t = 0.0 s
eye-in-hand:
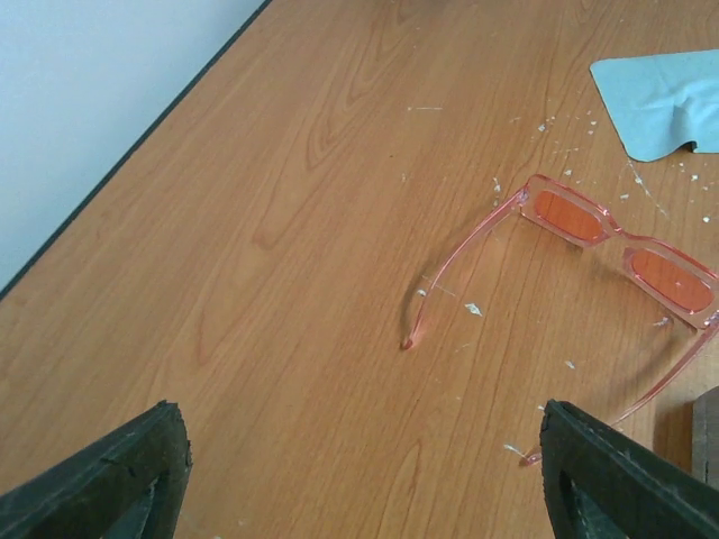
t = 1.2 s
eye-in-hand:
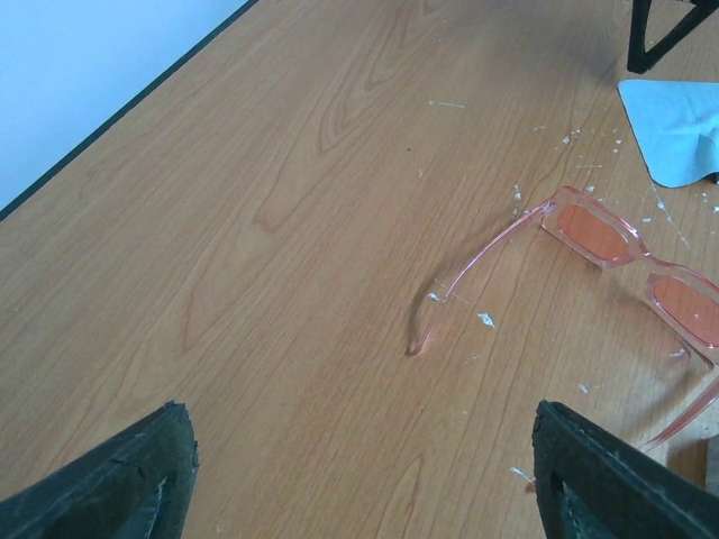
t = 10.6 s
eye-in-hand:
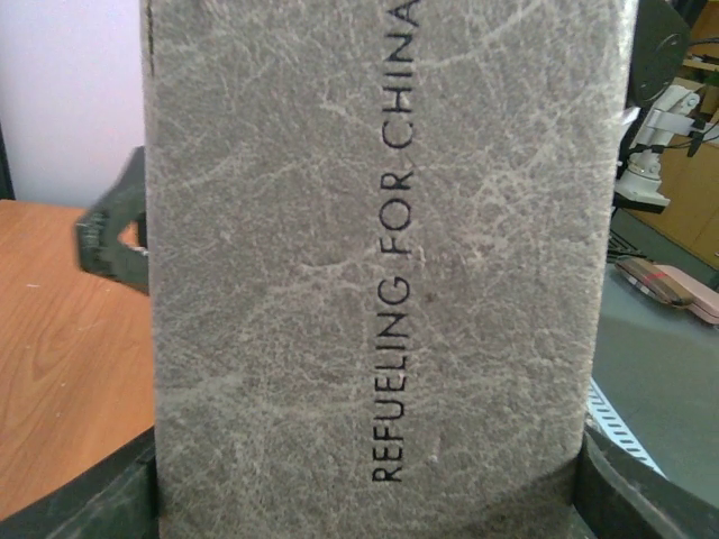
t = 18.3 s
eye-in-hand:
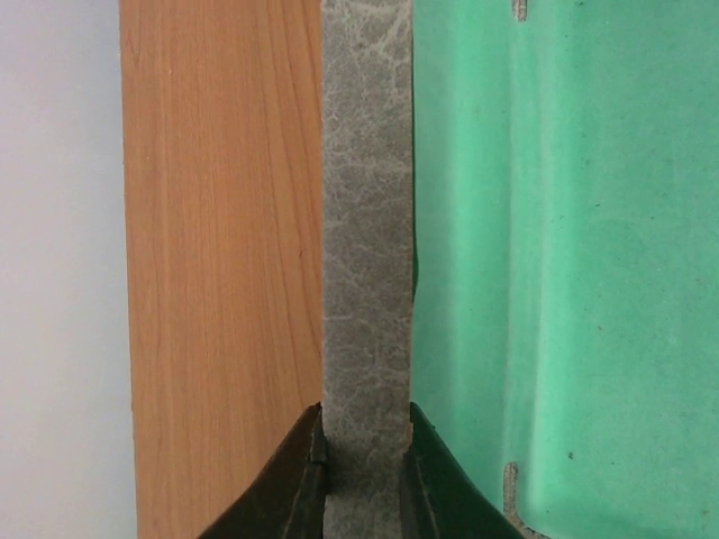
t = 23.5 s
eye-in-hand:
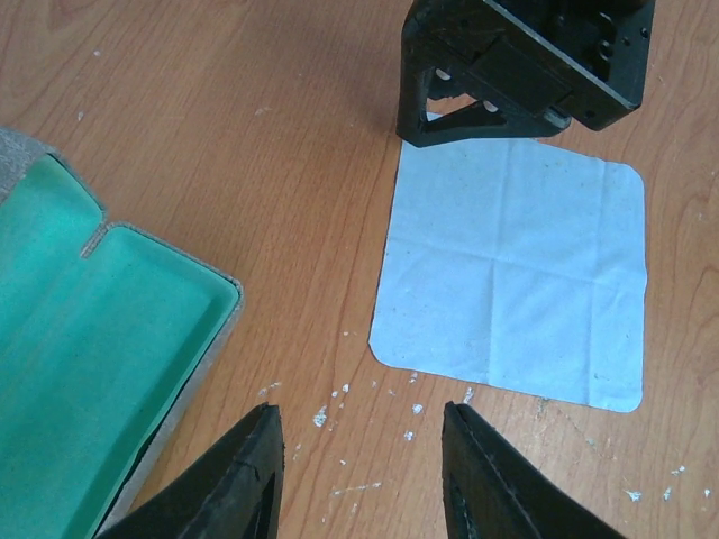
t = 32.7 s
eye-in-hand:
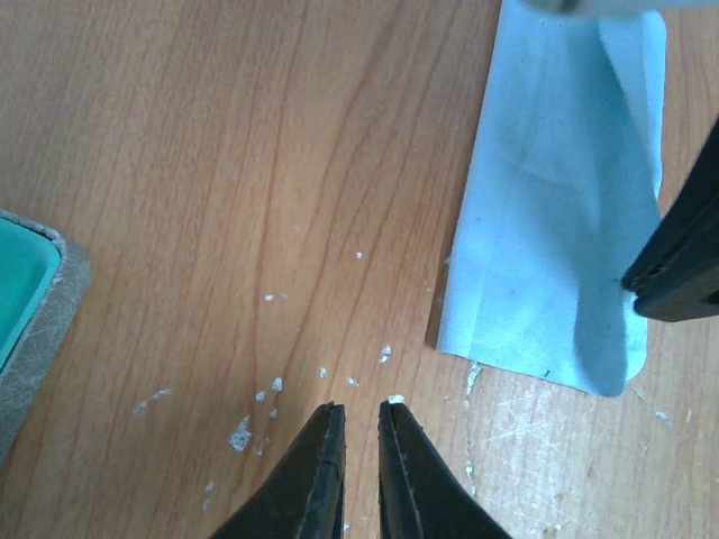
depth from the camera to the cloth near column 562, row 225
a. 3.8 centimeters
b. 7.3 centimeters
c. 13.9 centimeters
c
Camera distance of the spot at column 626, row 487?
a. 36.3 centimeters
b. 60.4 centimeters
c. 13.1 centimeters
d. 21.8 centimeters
c
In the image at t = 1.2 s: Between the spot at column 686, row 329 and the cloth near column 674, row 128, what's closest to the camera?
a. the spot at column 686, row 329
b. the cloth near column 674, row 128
a
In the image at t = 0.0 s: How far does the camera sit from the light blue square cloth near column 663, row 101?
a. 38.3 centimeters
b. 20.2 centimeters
a
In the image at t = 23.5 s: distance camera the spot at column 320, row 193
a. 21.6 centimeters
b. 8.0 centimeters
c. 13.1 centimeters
a
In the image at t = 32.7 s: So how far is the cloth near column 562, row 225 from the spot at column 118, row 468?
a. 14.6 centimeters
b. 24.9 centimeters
a
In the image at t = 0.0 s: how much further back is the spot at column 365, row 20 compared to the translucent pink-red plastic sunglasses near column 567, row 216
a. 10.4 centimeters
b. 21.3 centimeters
b
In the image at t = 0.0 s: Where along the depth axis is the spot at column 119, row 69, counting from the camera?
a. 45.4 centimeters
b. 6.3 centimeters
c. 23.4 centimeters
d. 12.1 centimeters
a
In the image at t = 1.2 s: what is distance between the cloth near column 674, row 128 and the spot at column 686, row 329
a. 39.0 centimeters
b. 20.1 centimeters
b
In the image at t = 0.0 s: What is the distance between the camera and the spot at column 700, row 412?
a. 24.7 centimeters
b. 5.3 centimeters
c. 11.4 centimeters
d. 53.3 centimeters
a
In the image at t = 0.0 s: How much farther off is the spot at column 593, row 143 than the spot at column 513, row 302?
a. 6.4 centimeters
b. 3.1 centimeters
a
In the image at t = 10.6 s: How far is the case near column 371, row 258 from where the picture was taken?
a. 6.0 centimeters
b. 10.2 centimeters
a
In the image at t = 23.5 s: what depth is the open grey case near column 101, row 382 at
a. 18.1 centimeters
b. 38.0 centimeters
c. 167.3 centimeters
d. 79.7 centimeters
a
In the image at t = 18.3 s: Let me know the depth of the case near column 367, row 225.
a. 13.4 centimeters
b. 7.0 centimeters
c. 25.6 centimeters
b
